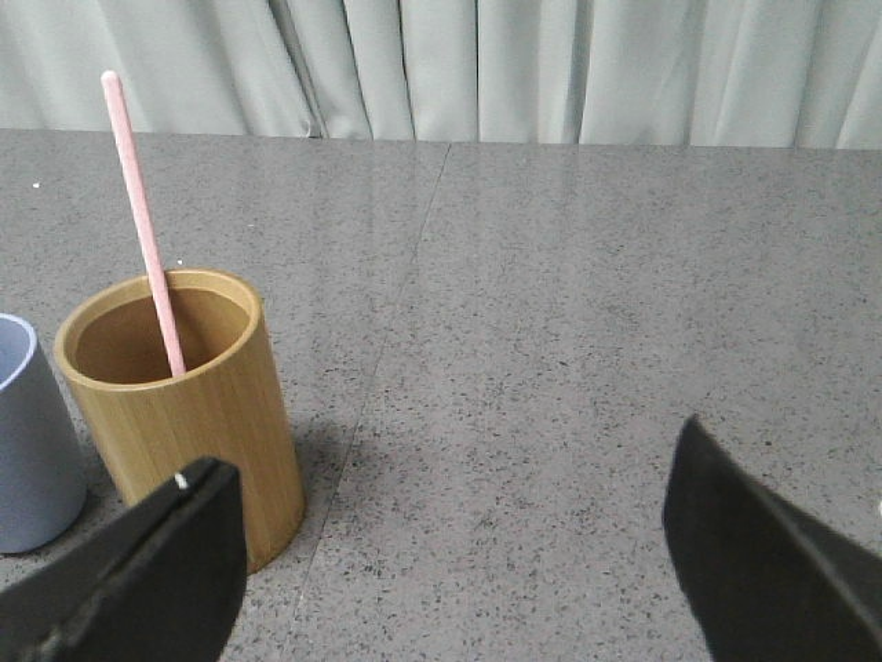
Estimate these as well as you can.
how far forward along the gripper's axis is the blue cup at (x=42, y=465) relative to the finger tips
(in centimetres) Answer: about 18.2 cm
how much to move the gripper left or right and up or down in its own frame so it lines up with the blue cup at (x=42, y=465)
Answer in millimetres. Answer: left: 193 mm, down: 111 mm
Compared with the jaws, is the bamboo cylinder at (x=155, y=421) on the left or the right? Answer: left
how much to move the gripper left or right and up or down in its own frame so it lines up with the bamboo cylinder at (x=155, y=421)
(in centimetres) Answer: left: 11.2 cm, down: 5.9 cm
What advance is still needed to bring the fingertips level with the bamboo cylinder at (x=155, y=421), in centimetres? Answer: about 13.2 cm
